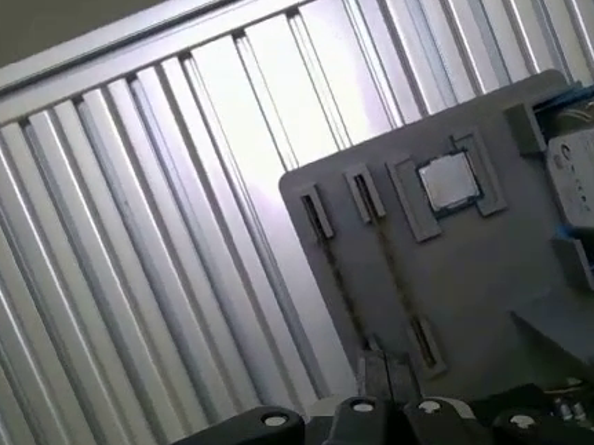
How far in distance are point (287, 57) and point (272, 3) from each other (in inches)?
1.44

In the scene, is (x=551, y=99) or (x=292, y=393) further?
(x=292, y=393)

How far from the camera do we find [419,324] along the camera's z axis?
1.167 ft

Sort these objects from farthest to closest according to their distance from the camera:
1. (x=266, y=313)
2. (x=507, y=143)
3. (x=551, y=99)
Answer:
1. (x=266, y=313)
2. (x=507, y=143)
3. (x=551, y=99)

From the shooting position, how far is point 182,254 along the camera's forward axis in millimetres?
381

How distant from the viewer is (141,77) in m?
0.374

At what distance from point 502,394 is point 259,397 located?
0.527ft

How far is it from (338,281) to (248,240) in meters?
0.067

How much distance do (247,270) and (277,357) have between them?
0.064 metres

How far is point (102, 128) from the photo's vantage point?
37.8cm

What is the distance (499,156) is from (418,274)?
0.315ft

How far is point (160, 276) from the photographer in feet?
1.257

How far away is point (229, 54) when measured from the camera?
14.54 inches

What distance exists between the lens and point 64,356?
39.4 cm

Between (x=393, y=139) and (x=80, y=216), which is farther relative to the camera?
(x=80, y=216)

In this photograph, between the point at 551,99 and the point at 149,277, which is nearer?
the point at 551,99

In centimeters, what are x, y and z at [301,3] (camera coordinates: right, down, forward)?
(0.3, -14.6, 36.4)

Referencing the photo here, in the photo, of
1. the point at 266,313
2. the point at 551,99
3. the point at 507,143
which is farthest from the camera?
the point at 266,313

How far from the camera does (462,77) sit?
358 millimetres

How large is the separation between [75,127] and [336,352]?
0.767 ft

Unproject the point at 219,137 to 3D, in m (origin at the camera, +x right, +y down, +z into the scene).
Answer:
(-0.051, -0.058, 0.373)

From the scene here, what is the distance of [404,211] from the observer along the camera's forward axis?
35.5 centimetres

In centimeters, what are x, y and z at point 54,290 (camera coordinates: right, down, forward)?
(-16.6, 4.7, 38.8)
